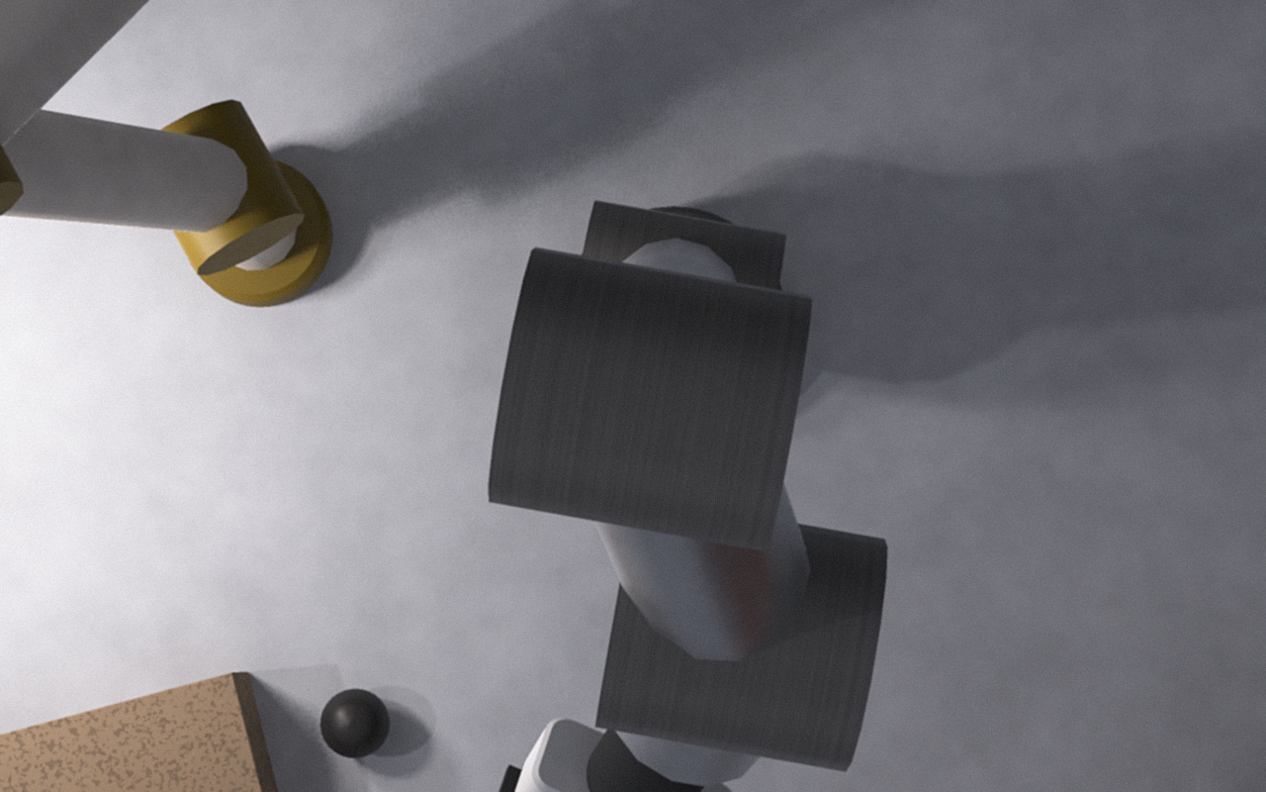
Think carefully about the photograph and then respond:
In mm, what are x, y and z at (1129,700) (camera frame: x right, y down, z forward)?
(310, 190, 1678)

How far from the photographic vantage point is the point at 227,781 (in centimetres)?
160.6

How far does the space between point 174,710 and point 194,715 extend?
1.2 centimetres

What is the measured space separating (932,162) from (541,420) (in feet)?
2.34

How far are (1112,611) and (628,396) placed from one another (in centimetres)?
71.3

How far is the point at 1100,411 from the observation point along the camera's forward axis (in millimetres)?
1696

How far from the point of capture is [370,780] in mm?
1673

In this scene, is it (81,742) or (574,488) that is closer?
(574,488)

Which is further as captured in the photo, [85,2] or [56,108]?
[56,108]

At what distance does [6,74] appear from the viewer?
1.16 m

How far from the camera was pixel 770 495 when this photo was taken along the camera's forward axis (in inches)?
41.67

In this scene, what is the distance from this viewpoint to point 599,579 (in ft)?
5.53

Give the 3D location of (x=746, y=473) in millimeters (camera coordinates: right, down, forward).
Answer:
(44, 30, 1056)

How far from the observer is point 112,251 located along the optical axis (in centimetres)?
170.5

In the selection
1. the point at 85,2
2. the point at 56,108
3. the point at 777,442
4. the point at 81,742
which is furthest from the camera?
the point at 56,108

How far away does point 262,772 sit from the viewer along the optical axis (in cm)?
162.6

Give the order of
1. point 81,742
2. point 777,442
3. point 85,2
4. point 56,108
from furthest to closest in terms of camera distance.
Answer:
1. point 56,108
2. point 81,742
3. point 85,2
4. point 777,442

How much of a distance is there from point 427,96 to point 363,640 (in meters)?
0.35

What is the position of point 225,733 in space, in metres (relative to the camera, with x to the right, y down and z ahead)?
(-0.244, 0.201, 1.608)

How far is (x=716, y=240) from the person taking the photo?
61.84 inches

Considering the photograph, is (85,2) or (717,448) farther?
(85,2)

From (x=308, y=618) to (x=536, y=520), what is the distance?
0.15m

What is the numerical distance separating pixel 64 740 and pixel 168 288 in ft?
0.96
